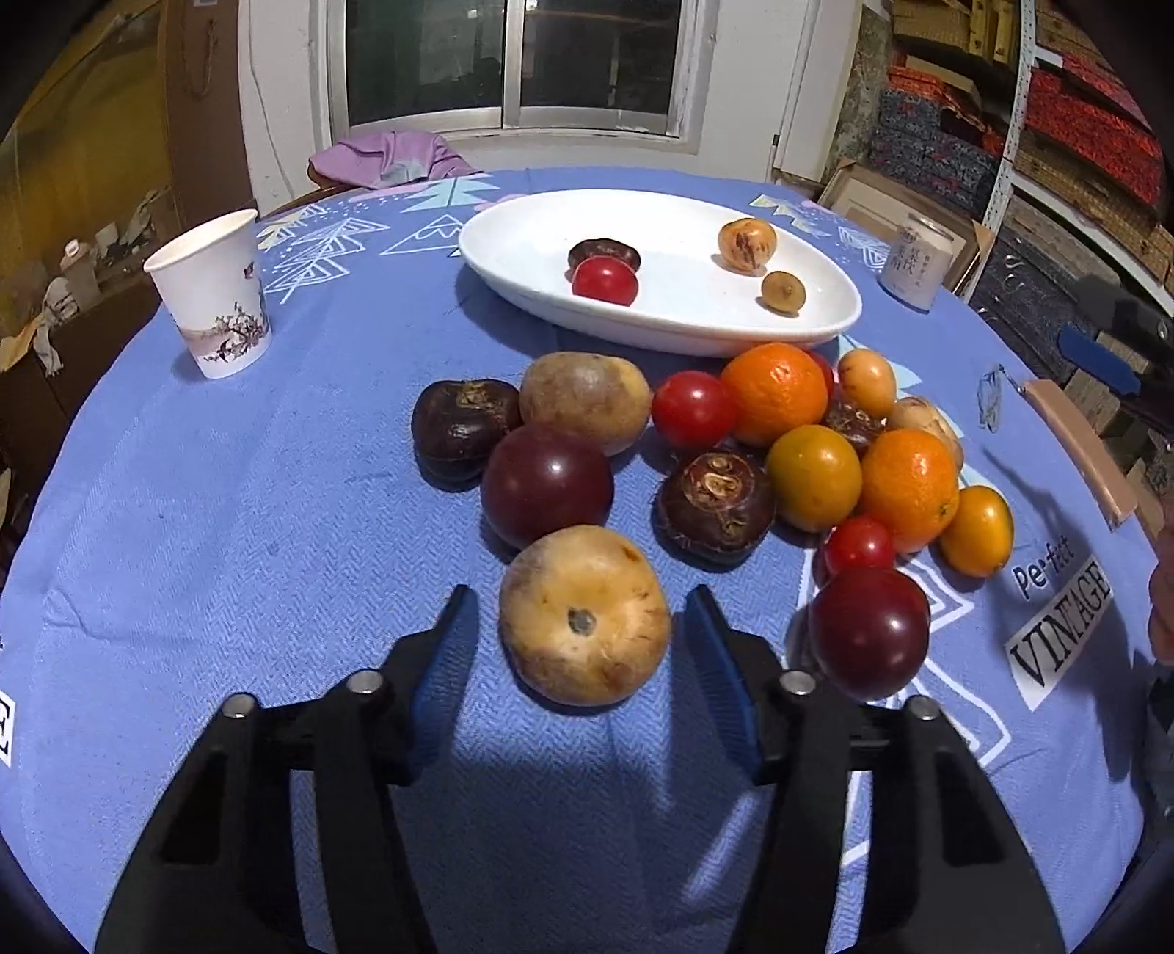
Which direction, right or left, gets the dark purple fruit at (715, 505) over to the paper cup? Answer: left
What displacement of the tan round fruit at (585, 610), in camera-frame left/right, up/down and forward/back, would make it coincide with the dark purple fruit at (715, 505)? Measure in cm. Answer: 4 to the right / 2 up / 4 forward
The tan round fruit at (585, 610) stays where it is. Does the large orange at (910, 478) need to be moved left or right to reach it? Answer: left
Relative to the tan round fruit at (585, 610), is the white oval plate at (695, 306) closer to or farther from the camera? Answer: farther
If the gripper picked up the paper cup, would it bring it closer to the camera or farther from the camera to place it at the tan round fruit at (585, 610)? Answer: closer
